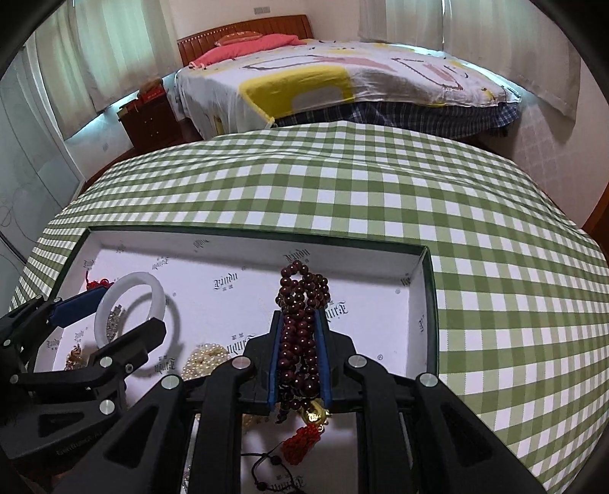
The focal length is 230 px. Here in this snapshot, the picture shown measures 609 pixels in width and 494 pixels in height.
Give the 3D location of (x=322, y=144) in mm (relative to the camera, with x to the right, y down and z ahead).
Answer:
(34, -157, 287)

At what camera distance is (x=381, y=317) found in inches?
5.16

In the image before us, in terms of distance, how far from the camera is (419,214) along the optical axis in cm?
17.2

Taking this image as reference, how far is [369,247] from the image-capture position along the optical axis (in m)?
0.13

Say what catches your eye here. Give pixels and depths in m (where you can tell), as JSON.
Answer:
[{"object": "green checked tablecloth", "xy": [381, 182], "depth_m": 0.192}, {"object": "dark red bead string", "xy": [301, 323]}, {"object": "red tassel", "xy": [305, 441], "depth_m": 0.089}, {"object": "bed", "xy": [343, 80], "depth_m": 0.341}]

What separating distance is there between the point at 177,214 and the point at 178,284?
0.09 meters

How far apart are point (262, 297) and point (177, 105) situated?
2281 mm

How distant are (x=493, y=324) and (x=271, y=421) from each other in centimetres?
15.6

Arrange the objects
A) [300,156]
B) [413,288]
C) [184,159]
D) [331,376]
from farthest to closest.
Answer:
[184,159] → [300,156] → [413,288] → [331,376]

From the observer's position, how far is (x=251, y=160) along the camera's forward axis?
0.23m

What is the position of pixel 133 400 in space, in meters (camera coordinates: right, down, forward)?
(-0.117, 0.100, 0.113)

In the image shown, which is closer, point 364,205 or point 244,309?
point 244,309

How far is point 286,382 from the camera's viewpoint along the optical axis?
0.290 feet

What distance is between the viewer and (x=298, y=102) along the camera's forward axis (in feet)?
1.14

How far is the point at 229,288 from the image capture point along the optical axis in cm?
15.7

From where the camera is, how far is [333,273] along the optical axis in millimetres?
149

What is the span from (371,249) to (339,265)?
2.4 cm

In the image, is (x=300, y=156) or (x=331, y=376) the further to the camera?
(x=300, y=156)
